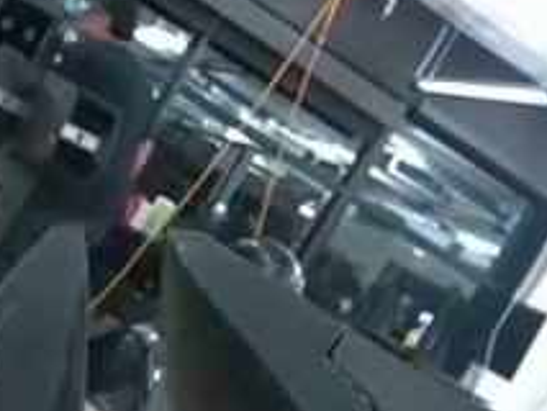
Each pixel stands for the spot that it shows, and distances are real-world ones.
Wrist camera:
pixel <201, 378> / pixel <163, 173> distance: 4.3 m
pixel <201, 378> camera distance: 0.1 m
pixel <219, 173> distance to camera: 4.4 m
distance from pixel <245, 139> to pixel <376, 240>: 0.9 m
measured depth of pixel <163, 173>: 4.3 m
camera depth of pixel <342, 206>: 4.6 m
